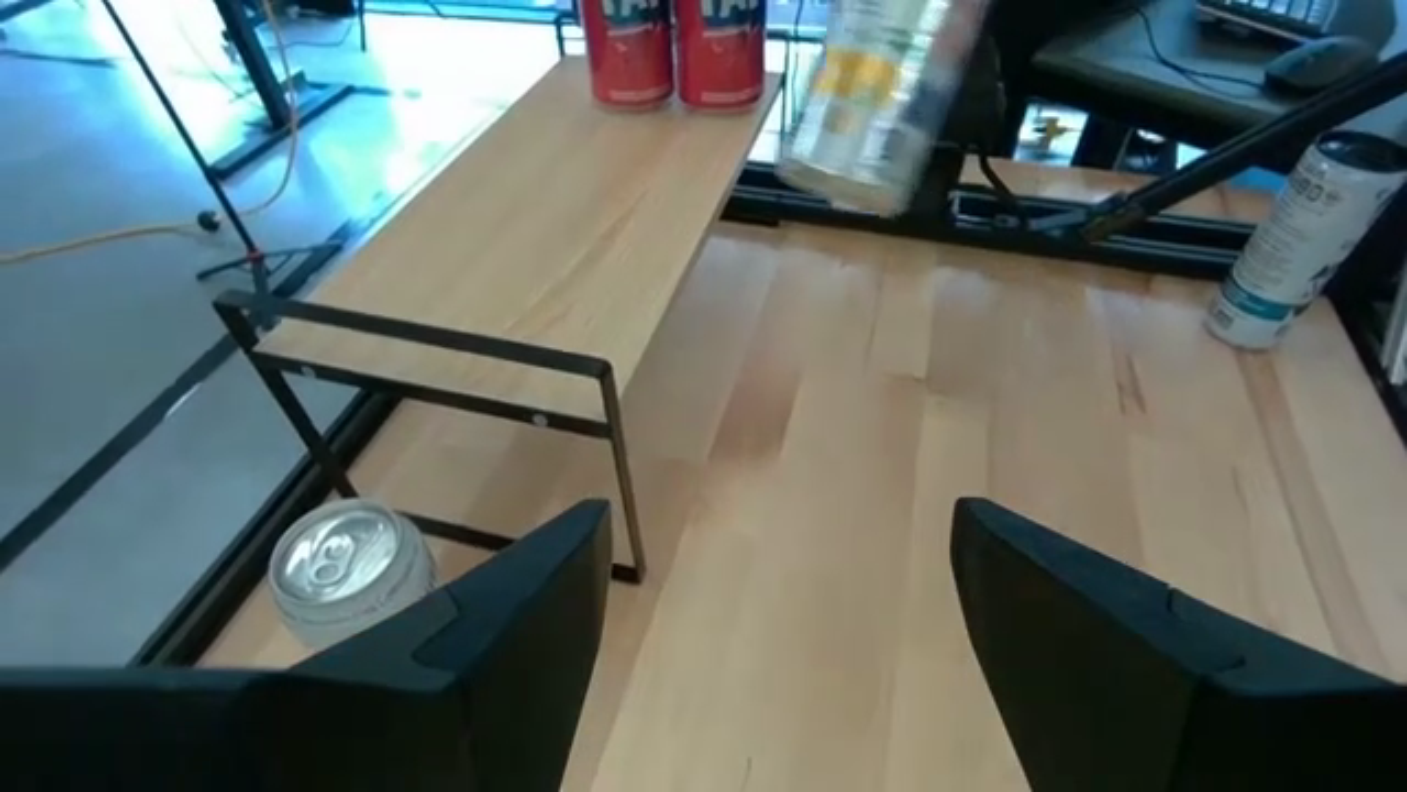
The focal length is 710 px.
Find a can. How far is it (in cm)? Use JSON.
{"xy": [1350, 172], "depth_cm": 45.6}
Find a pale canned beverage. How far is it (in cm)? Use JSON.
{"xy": [902, 42], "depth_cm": 26.7}
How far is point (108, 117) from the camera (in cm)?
282.6
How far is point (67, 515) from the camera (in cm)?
149.2
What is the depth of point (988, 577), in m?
0.092
